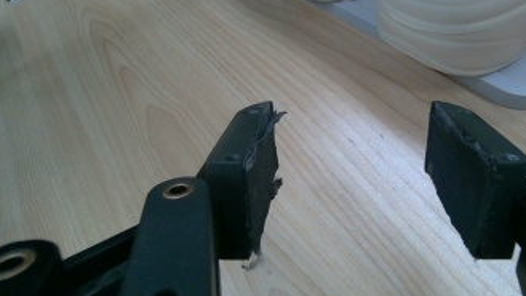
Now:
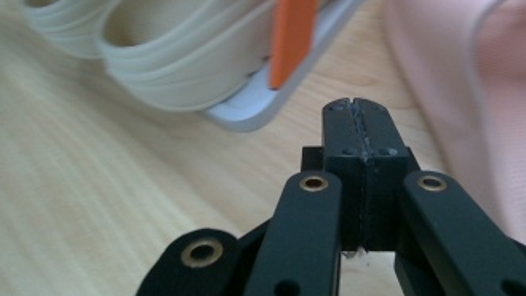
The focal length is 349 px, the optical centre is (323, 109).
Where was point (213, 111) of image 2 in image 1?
[488, 79]
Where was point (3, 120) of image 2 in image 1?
[209, 51]
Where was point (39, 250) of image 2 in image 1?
[282, 196]
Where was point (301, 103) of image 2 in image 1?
out of view
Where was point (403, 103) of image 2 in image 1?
out of view
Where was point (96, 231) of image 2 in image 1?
[347, 189]
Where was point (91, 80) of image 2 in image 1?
[301, 23]
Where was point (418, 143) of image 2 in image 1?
out of view
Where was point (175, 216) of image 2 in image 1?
hidden
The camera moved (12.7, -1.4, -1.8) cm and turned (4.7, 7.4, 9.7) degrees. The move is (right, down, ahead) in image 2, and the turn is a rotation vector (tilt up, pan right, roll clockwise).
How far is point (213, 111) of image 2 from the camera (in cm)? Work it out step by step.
In image 1: (488, 79)
Lens distortion: small
Without the rotation = (488, 79) rotated by (-4.7, -7.4, -9.7) degrees = (431, 86)
Disparity in x = 431 - 213 = 218 px
Pixels from centre = 431 - 323 = 108 px
Depth = (focal length * move right - pixels from centre * move ahead) / disparity = (349 * 12.7 - 108 * (-1.8)) / 218 = (4432.3 - (-194.4)) / 218 = 4626.7 / 218 = 21.2 cm
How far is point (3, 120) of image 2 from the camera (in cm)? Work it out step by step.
In image 1: (209, 51)
Lens distortion: small
Without the rotation = (209, 51) rotated by (-4.7, -7.4, -9.7) degrees = (152, 102)
Disparity in x = 152 - 3 = 149 px
Pixels from centre = 152 - 323 = -171 px
Depth = (focal length * move right - pixels from centre * move ahead) / disparity = (349 * 12.7 - (-171) * (-1.8)) / 149 = (4432.3 - 307.8) / 149 = 4124.5 / 149 = 27.7 cm
